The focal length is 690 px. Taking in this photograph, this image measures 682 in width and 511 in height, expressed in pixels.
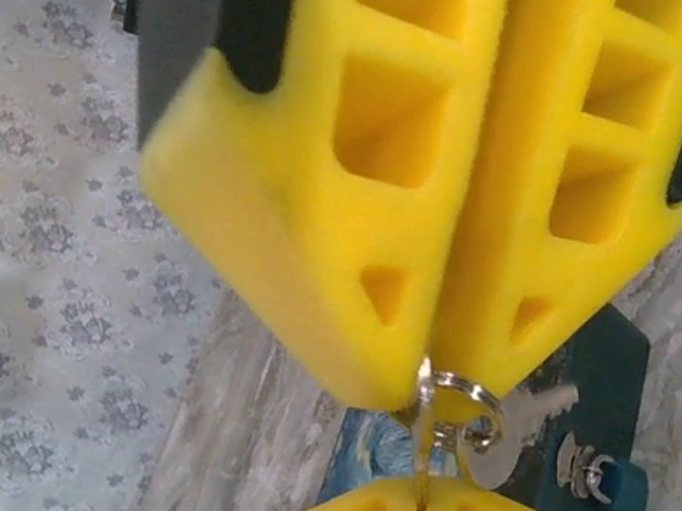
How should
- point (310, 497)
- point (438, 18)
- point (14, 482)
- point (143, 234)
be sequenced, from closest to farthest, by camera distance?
point (438, 18) → point (310, 497) → point (14, 482) → point (143, 234)

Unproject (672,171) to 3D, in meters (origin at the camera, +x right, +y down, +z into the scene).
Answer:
(0.037, -0.009, 0.073)

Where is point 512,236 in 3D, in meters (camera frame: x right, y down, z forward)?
(0.017, -0.002, 0.068)

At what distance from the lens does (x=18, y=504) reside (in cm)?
58.6

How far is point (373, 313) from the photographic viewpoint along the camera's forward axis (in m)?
0.065

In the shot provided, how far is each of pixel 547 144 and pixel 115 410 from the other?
0.636 m

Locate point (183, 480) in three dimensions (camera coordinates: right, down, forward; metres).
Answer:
(-0.130, 0.188, 0.588)

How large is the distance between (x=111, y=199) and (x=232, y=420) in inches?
9.40

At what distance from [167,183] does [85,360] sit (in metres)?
0.603

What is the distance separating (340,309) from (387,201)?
0.036 ft

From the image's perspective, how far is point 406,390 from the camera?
0.225ft

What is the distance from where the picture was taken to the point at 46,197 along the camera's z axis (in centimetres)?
62.5

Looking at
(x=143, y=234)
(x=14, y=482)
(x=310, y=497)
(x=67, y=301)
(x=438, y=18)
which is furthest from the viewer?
(x=143, y=234)

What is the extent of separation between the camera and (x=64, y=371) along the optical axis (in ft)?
2.028

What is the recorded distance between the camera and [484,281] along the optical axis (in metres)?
0.071

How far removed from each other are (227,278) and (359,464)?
11.39 inches

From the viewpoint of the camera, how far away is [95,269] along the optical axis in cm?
64.4

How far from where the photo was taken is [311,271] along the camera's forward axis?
62 millimetres

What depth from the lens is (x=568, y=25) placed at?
2.50 inches

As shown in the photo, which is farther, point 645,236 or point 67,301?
point 67,301

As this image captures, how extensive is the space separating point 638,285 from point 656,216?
12.59 inches

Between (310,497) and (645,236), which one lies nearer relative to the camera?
(645,236)

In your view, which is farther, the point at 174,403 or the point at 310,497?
the point at 174,403
